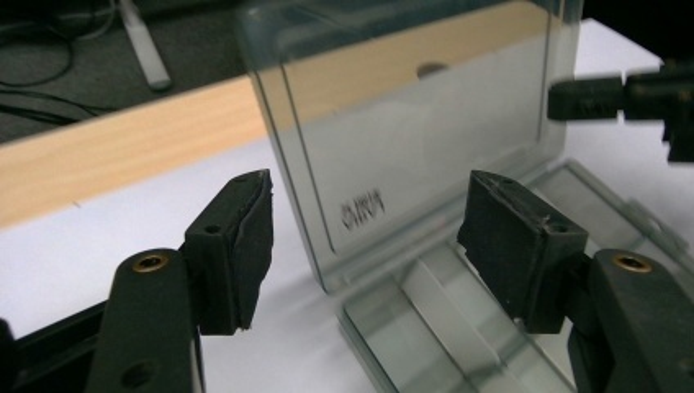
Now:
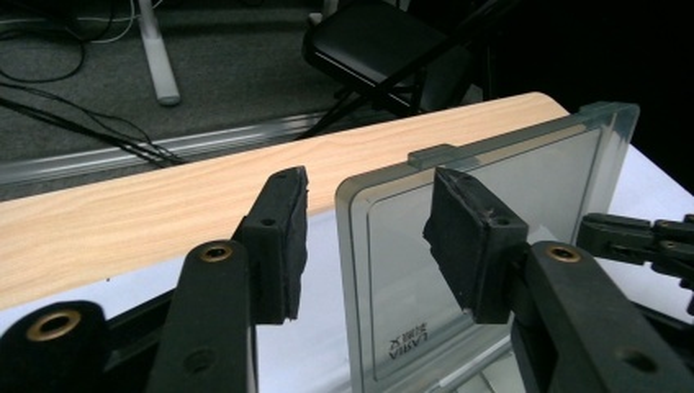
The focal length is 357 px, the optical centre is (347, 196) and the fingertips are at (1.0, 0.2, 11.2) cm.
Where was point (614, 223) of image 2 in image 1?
[580, 81]
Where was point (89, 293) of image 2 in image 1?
[60, 223]
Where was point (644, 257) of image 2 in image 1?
[615, 108]
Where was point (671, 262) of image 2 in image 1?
[644, 106]
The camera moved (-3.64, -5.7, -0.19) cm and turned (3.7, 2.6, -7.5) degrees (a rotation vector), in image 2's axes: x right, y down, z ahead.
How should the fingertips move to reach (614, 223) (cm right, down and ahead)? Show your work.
Same point in image 1: (580, 81)
Lens distortion: small
Corrected for the turn = (580, 81) rotated by (-3.7, -2.6, 7.5) degrees = (565, 138)
Disparity in y = 138 - 223 = -85 px
Pixels from centre = 138 - 196 = -58 px
Depth = (focal length * move down - pixels from centre * move ahead) / disparity = (357 * (-5.7) - (-58) * (-0.19)) / (-85) = (-2034.9 - 11.02) / (-85) = -2045.92 / (-85) = 24.1 cm
Right of the camera: about 18.3 cm
Down from the camera: about 1.8 cm
From the fingertips = (right, down, depth) - fingertips = (18.3, 1.8, 24.1) - (1.0, 0.2, 11.2) = (17.3, 1.6, 12.9) cm
If I closed now, would that point be between the fingertips? no
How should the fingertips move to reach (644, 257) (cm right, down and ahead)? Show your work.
Same point in image 1: (615, 108)
Lens distortion: small
Corrected for the turn = (615, 108) rotated by (-3.7, -2.6, 7.5) degrees = (595, 167)
Disparity in y = 167 - 257 = -90 px
Pixels from centre = 167 - 196 = -29 px
Depth = (focal length * move down - pixels from centre * move ahead) / disparity = (357 * (-5.7) - (-29) * (-0.19)) / (-90) = (-2034.9 - 5.51) / (-90) = -2040.41 / (-90) = 22.7 cm
Right of the camera: about 19.1 cm
Down from the camera: about 3.9 cm
From the fingertips = (right, down, depth) - fingertips = (19.1, 3.9, 22.7) - (1.0, 0.2, 11.2) = (18.1, 3.7, 11.5) cm
If I closed now, would that point be between the fingertips? no
